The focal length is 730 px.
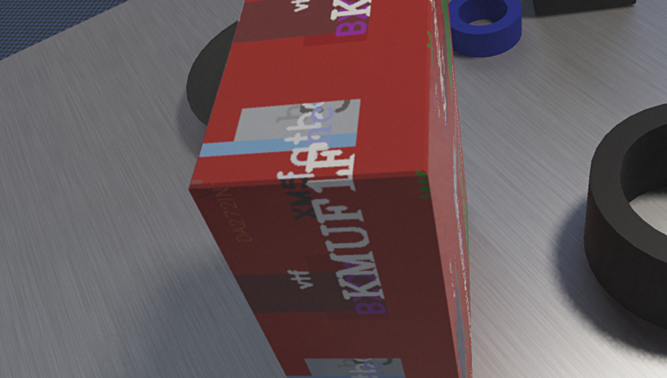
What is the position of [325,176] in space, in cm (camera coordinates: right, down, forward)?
(-0.2, -0.3, 16.3)

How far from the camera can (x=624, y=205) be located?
12.53 inches

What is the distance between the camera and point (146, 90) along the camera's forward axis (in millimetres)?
524

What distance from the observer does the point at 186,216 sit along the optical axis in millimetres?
433

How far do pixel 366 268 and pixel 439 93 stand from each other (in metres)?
0.06

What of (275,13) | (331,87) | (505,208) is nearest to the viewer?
(331,87)

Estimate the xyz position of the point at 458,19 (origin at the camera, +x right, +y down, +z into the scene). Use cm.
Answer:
(8.1, -11.1, 47.5)

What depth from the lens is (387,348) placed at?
8.60 inches

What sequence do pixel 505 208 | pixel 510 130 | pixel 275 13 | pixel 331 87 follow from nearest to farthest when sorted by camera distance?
pixel 331 87 → pixel 275 13 → pixel 505 208 → pixel 510 130

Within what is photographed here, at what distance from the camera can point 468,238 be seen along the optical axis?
379 millimetres

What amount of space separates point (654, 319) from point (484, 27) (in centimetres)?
21.7

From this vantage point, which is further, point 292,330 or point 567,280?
point 567,280

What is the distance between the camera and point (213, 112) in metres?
0.19

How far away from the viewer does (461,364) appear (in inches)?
9.69

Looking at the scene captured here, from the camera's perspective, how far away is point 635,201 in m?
0.38

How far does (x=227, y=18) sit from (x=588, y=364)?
0.37 m

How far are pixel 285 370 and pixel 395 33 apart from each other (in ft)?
0.37

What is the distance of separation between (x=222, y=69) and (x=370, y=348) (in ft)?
1.05

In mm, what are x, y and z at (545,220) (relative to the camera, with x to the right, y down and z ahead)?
(111, 16, 381)

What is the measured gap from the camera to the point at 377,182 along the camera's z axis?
0.16 meters

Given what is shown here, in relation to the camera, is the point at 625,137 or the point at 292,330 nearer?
the point at 292,330

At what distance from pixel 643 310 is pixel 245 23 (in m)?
0.23

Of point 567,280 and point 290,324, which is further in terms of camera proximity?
point 567,280
